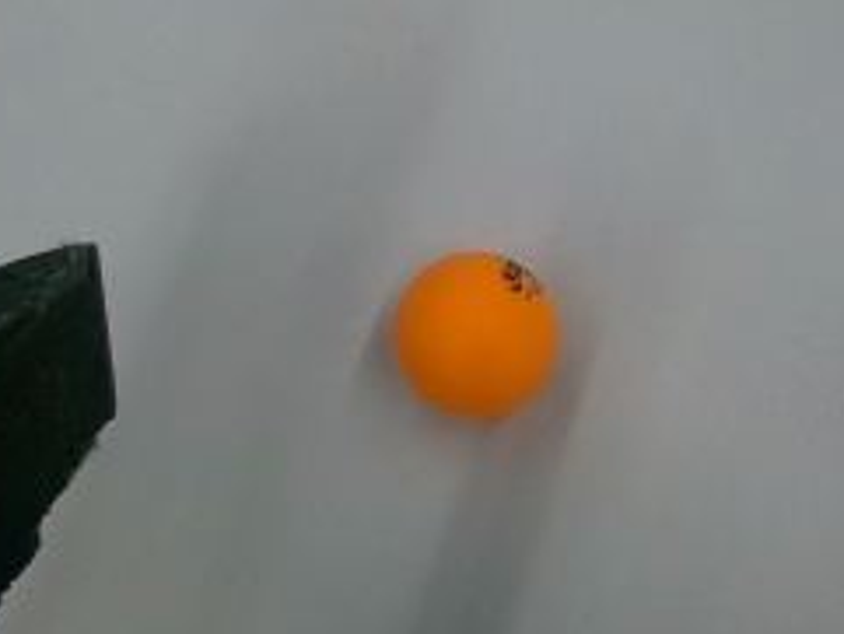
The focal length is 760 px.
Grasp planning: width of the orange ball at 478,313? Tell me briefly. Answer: Somewhere near 1.5 inches.
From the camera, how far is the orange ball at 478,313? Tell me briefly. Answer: Around 6.9 inches.
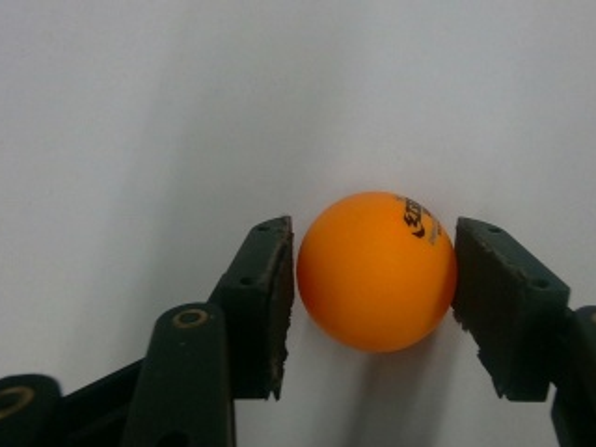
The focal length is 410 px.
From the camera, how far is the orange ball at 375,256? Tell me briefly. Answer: Around 3.2 inches.
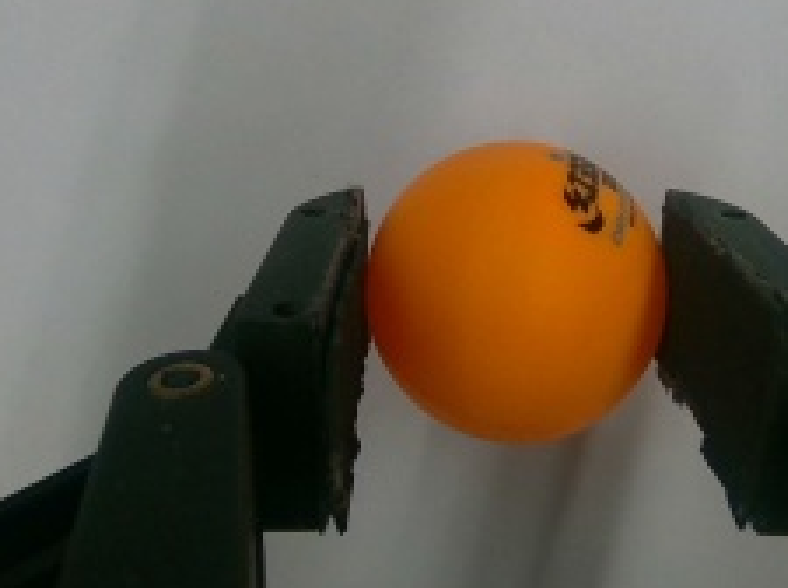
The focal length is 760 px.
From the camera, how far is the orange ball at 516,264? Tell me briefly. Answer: Around 3.1 inches.
